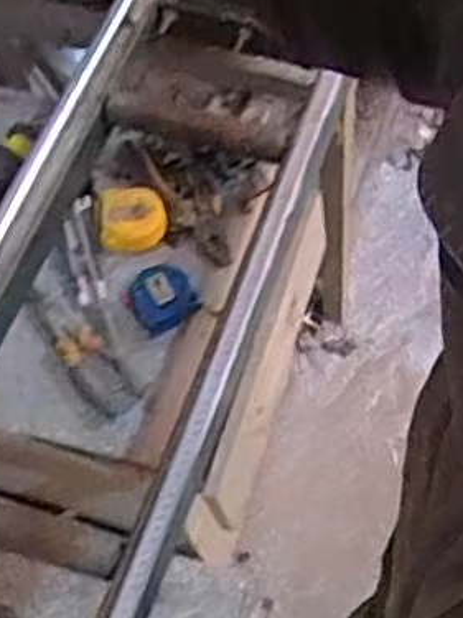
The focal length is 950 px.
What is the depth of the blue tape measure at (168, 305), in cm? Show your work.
Opposite edges: (131, 313), (190, 278)
True span ≈ 7.0 cm
Apparent span = sqrt((190 - 131)^2 + (313 - 278)^2) = 69 px
Depth = focal length * true span / apparent span = 950 * 7.0 / 69 = 96.4 cm
